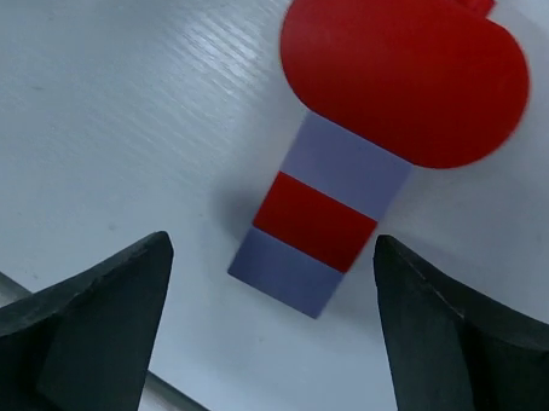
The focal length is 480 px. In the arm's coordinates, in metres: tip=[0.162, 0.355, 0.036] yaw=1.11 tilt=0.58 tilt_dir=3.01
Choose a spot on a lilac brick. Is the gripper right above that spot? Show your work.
Lilac brick: at (266, 262)
Where the gripper would land: (270, 246)
Offset right in the picture ≈ 0.000 m
Offset up in the picture ≈ -0.004 m
Picture right, in the arm's axes = (cos(yaw), sin(yaw)) = (cos(1.11), sin(1.11)) = (0.445, 0.896)
Picture up, in the arm's axes = (-sin(yaw), cos(yaw)) = (-0.896, 0.445)
Move = offset right × picture right + offset up × picture up = 0.000 × (0.445, 0.896) + (-0.004) × (-0.896, 0.445) = (0.004, -0.002) m
Target = tip + move = (0.162, 0.355) + (0.004, -0.002) = (0.166, 0.353) m
Length of the move = √(0.004² + (-0.002)²) = 0.004 m
Lined up (within 0.02 m)? 0.004 < 0.02, so yes
